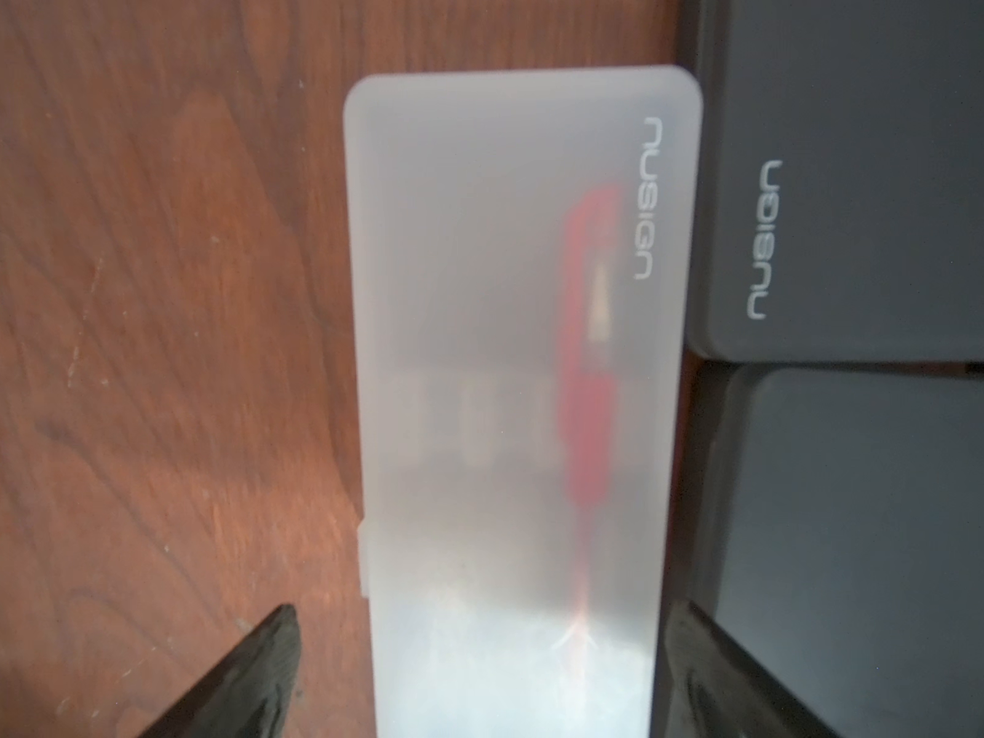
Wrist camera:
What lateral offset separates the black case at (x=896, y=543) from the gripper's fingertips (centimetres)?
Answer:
9.1 cm right
